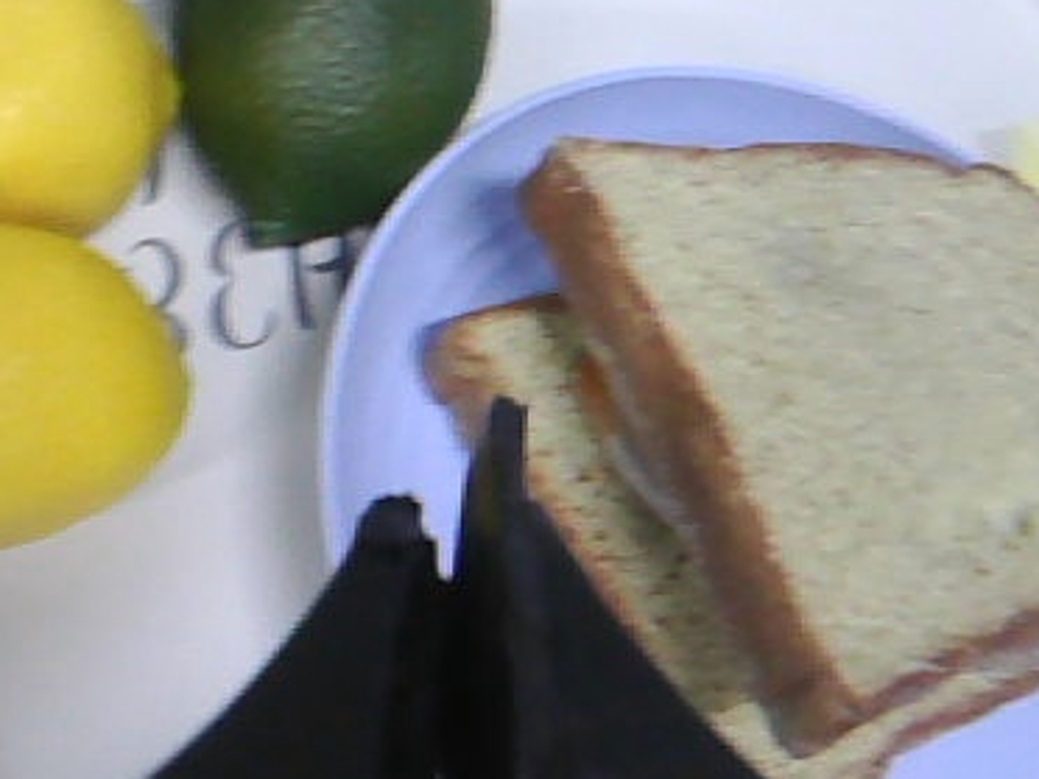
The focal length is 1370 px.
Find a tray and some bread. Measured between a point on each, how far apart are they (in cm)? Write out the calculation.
Tray: pixel (18, 682), depth ~ 24.1 cm
Bread: pixel (920, 431), depth ~ 25.3 cm
Offset across the image ~ 16.7 cm
Depth offset = 25.3 - 24.1 = 1.2 cm
Total distance = sqrt(offset across the image**2 + depth offset**2) = sqrt(16.7**2 + 1.2**2) = 16.7 cm
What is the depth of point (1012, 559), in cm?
24.3
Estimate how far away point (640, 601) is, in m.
0.257
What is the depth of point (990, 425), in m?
0.262
